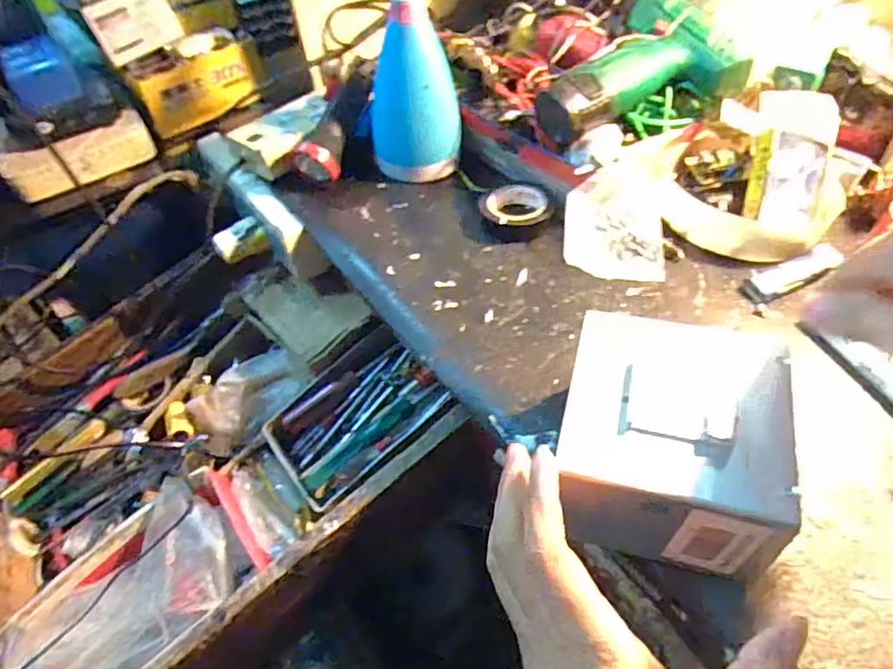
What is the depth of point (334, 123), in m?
0.552
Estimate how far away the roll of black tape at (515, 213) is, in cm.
52.0
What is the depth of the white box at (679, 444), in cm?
32.2
